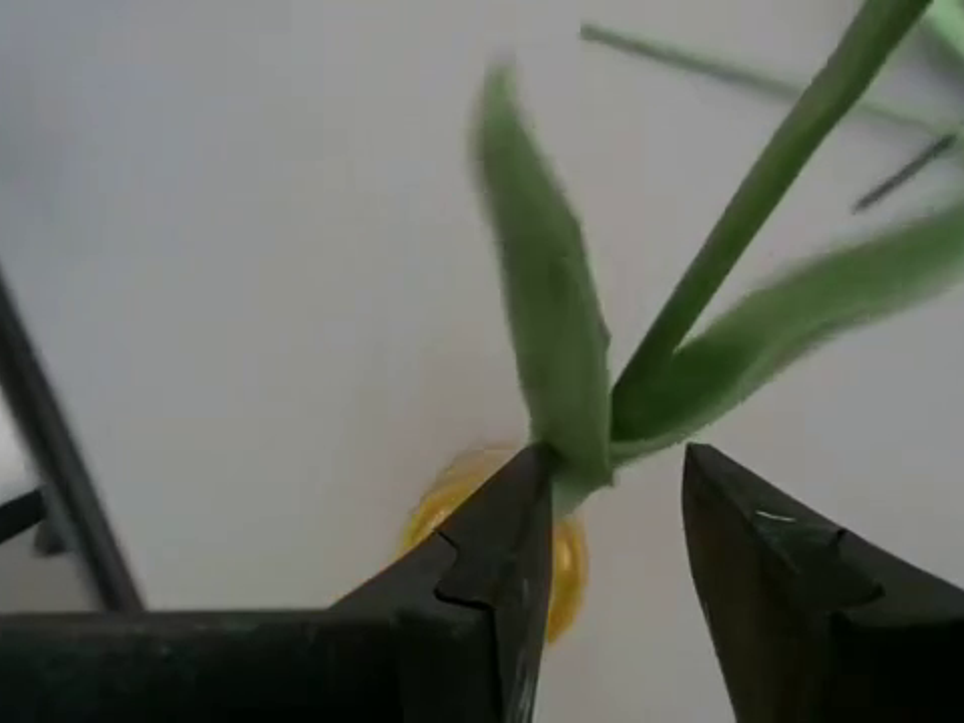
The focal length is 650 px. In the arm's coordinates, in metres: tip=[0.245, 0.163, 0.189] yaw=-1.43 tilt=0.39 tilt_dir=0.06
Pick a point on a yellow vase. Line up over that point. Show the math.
Yellow vase: pixel (456, 478)
Going straight down, the gripper lands at: (566, 417)
Offset right in the picture ~ -0.050 m
Offset up in the picture ~ -0.028 m
Picture right, in the arm's axes = (cos(yaw), sin(yaw)) = (cos(-1.43), sin(-1.43)) = (0.140, -0.990)
Picture up, in the arm's axes = (-sin(yaw), cos(yaw)) = (0.990, 0.140)
Move = offset right * picture right + offset up * picture up = -0.050 * (0.140, -0.990) + (-0.028) * (0.990, 0.140) = (-0.035, 0.046) m
New position = tip + move = (0.245, 0.163) + (-0.035, 0.046) = (0.210, 0.209) m
Length of the move = sqrt((-0.035)**2 + 0.046**2) = 0.058 m
Lined up already (within 0.02 m)? 0.058 >= 0.02, so no
